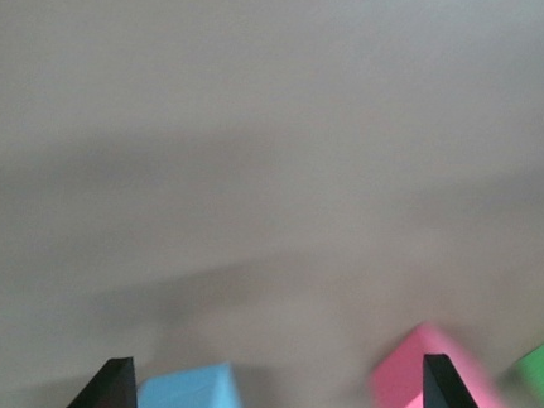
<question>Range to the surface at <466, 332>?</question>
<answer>Approximately 35.1 cm</answer>
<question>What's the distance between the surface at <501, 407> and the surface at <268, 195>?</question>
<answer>Approximately 24.6 cm</answer>
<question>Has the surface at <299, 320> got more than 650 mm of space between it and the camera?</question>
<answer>No</answer>
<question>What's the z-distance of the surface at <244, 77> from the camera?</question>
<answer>Approximately 30.6 cm</answer>
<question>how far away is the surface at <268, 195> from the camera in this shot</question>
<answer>Approximately 32.7 cm</answer>
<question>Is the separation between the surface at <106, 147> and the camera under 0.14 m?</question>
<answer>No</answer>
